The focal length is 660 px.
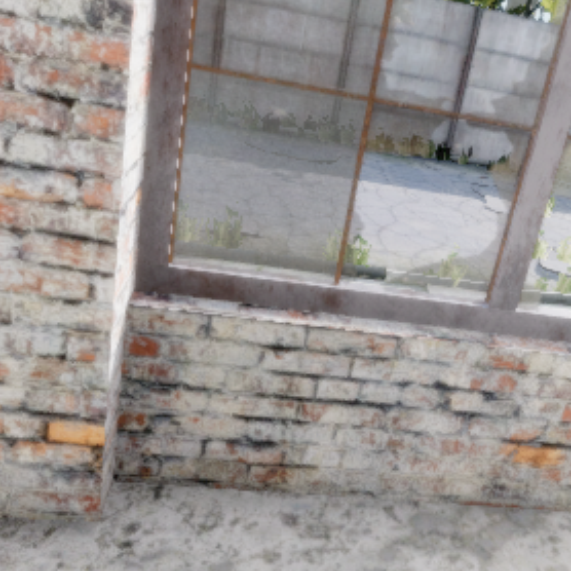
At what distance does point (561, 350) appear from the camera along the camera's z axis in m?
2.33

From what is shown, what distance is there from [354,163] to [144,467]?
1227cm

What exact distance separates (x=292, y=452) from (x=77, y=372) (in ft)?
2.69

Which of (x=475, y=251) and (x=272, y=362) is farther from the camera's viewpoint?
(x=475, y=251)

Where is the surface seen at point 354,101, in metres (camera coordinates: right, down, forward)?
(1.80, -4.62, 16.22)

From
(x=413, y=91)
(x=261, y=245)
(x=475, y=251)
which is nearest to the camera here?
(x=261, y=245)

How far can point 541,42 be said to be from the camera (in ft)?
50.9

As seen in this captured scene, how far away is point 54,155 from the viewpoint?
182 cm

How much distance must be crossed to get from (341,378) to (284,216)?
756cm

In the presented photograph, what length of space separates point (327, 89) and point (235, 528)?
14961mm

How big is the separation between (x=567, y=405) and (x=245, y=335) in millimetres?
1235

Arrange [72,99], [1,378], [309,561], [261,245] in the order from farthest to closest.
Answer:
[261,245] → [309,561] → [1,378] → [72,99]

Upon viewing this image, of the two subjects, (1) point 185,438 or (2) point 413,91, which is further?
(2) point 413,91

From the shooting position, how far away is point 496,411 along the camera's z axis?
238 centimetres

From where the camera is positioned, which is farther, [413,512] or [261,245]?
[261,245]

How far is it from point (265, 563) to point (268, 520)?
192 millimetres

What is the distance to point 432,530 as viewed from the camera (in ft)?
7.89

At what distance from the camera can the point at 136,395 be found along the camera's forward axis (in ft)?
7.69

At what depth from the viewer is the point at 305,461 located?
96.9 inches

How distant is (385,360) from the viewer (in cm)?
230

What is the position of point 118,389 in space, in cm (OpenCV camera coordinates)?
(-53, 34, 229)

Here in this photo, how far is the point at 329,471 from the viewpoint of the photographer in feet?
8.14

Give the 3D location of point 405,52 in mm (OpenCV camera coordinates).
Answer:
(3023, -5755, 15720)
